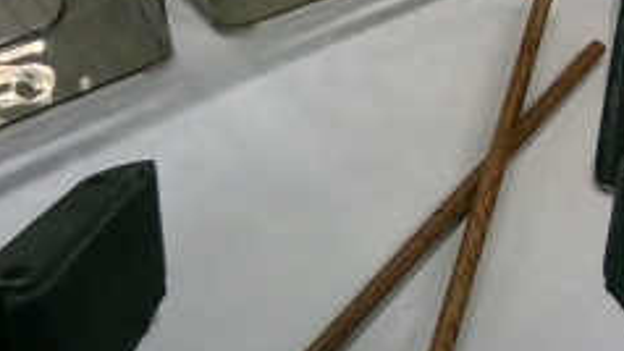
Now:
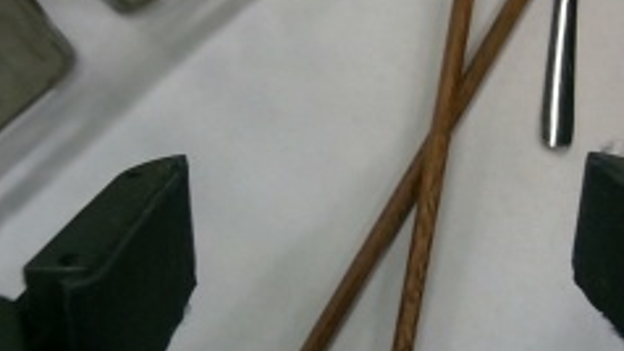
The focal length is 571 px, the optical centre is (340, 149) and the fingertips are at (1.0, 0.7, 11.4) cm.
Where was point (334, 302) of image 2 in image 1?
[379, 277]
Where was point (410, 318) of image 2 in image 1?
[458, 299]
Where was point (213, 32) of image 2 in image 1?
[297, 57]
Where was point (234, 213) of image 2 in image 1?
[289, 192]
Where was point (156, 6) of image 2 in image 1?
[250, 32]
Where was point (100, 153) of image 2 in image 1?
[174, 126]
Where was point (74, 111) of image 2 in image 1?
[160, 92]
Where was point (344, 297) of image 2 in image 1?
[391, 274]
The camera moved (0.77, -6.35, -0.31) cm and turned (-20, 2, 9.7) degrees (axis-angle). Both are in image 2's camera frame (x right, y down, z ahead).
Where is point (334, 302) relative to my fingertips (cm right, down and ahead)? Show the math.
Match in image 1: (379, 277)
Lens distortion: small
Corrected for the turn = (379, 277) rotated by (20, -2, -9.7) degrees = (362, 69)
Shift in y = 69 - 302 = -233 px
Pixels from centre = 69 - 149 = -80 px
Depth = (focal length · move down - pixels from centre · move ahead) / shift = (571 · (-6.35) - (-80) · (-0.31)) / (-233) = (-3625.85 - 24.8) / (-233) = -3650.65 / (-233) = 15.7 cm
Right of the camera = (x - centre x) · depth / focal length = (334 - 340) · 15.7 / 571 = -0.2 cm
Down from the camera = (y - centre y) · depth / focal length = (302 - 149) · 15.7 / 571 = 4.2 cm
From the fingertips = (right, down, depth) - fingertips = (-0.2, 4.2, 15.7) - (1.0, 0.7, 11.4) = (-1.2, 3.5, 4.3) cm
Between the fingers? no
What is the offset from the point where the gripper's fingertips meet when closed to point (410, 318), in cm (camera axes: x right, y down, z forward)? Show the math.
Match in image 1: (458, 299)
Lens distortion: small
Corrected for the turn = (458, 299) rotated by (20, -2, -9.7) degrees = (441, 77)
Shift in y = 77 - 318 = -241 px
Pixels from centre = 77 - 149 = -72 px
Depth = (focal length · move down - pixels from centre · move ahead) / shift = (571 · (-6.35) - (-72) · (-0.31)) / (-241) = (-3625.85 - 22.32) / (-241) = -3648.17 / (-241) = 15.1 cm
Right of the camera = (x - centre x) · depth / focal length = (410 - 340) · 15.1 / 571 = 1.9 cm
Down from the camera = (y - centre y) · depth / focal length = (318 - 149) · 15.1 / 571 = 4.5 cm
From the fingertips = (right, down, depth) - fingertips = (1.9, 4.5, 15.1) - (1.0, 0.7, 11.4) = (0.9, 3.8, 3.7) cm
Between the fingers? no
